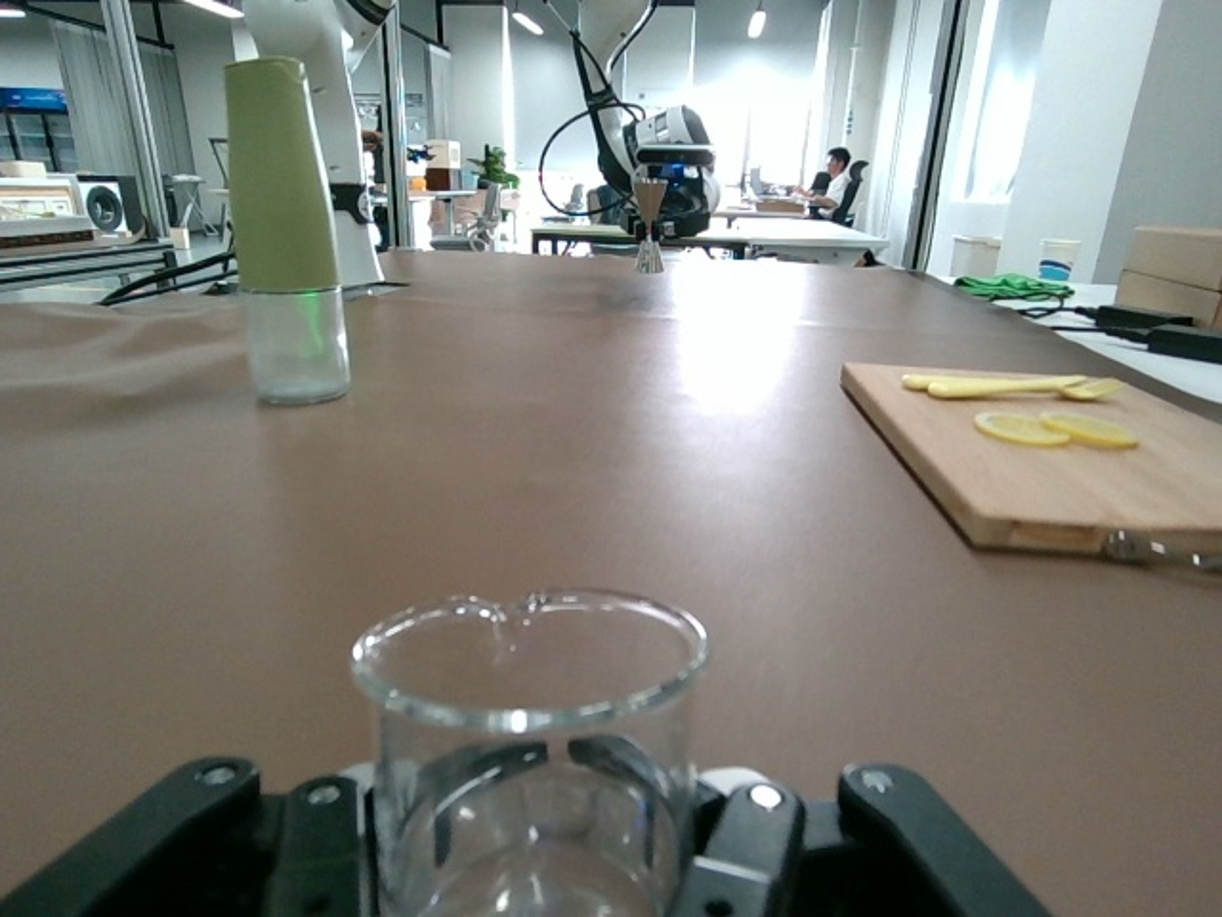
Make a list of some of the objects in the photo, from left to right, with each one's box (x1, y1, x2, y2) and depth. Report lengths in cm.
- wooden cutting board: [842, 363, 1222, 554]; 38.5 cm
- green cloth: [955, 273, 1073, 302]; 133.3 cm
- lemon slice: [974, 413, 1071, 447]; 47.8 cm
- lemon slice: [1039, 413, 1138, 449]; 47.8 cm
- paper cup: [1039, 239, 1081, 281]; 147.5 cm
- black power adapter: [1092, 306, 1193, 329]; 104.3 cm
- cardboard box: [1117, 269, 1222, 329]; 112.7 cm

